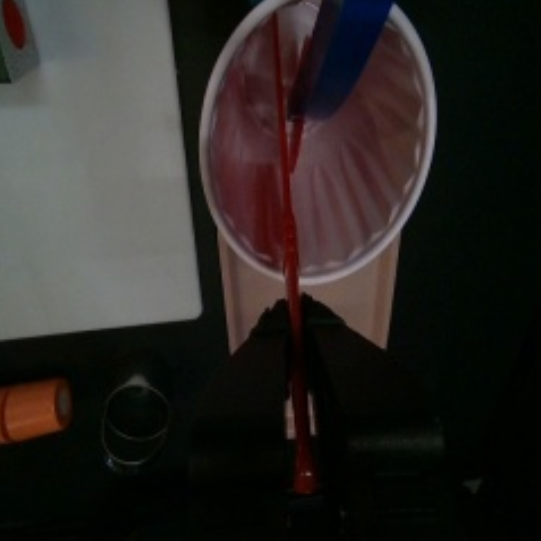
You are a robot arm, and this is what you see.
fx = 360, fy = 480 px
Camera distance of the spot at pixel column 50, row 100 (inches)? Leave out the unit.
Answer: 9.2
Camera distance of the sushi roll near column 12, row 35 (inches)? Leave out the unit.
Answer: 7.8
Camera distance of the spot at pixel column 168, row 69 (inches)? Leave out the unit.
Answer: 9.2
